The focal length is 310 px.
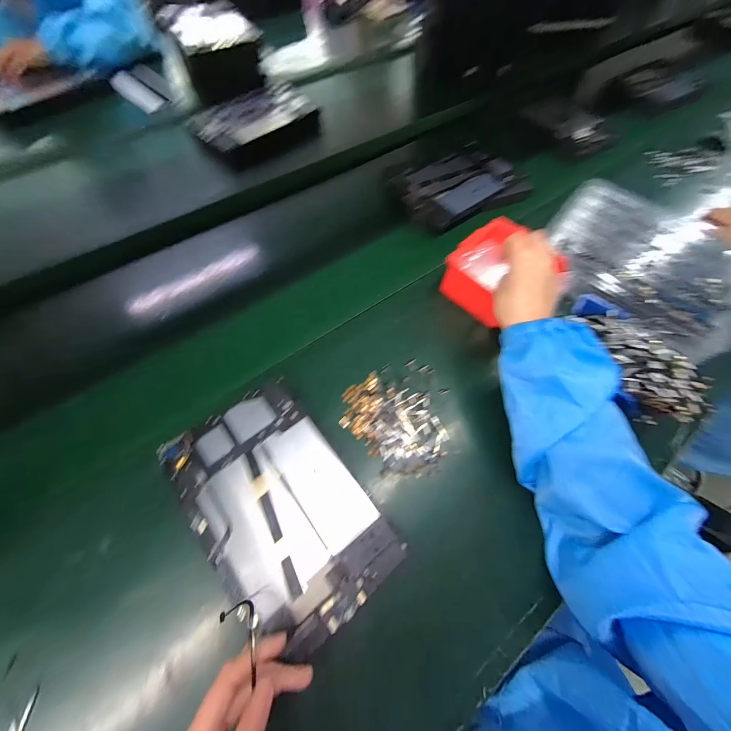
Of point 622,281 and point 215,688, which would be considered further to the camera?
point 622,281

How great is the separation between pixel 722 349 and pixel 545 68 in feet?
3.172

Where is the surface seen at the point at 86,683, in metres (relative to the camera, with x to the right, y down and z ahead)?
(-0.442, 0.504, 0.498)

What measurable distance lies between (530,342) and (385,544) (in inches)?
9.64

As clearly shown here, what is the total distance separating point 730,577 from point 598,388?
0.495 ft

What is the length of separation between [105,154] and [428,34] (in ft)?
3.160

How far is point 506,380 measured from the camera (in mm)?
337

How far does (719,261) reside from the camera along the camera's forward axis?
448 mm

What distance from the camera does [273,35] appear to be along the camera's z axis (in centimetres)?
90.8

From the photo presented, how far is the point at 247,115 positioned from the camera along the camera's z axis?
642 mm

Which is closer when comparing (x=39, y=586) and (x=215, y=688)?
(x=215, y=688)

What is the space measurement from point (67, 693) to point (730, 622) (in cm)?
80.9

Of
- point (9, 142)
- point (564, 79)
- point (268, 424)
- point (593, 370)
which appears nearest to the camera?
point (593, 370)

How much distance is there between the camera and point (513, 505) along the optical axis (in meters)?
0.357

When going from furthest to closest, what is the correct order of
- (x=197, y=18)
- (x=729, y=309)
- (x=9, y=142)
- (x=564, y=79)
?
(x=564, y=79)
(x=9, y=142)
(x=197, y=18)
(x=729, y=309)

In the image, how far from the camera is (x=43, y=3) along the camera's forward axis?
61.9 cm

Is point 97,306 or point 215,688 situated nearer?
point 215,688

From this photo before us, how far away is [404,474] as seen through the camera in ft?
1.188

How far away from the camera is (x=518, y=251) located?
0.350m

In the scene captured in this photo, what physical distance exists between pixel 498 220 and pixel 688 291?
0.284 m

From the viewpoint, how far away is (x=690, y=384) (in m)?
0.345

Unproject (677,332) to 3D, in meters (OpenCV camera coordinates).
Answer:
(0.416, -0.043, 0.419)

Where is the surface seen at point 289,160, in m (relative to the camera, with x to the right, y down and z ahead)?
(-0.168, -0.452, 0.694)
